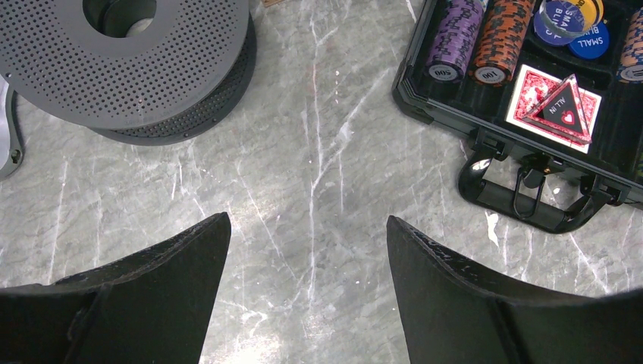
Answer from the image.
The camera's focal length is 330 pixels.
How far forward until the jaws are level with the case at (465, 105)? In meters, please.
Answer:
Roughly 0.162 m
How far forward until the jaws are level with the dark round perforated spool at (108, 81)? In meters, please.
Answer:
Roughly 0.133 m
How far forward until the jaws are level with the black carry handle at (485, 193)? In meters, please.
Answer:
Roughly 0.113 m
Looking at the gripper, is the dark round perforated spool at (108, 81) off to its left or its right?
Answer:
Left
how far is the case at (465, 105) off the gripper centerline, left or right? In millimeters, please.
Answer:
Right by 135 mm
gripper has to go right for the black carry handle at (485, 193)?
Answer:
Yes
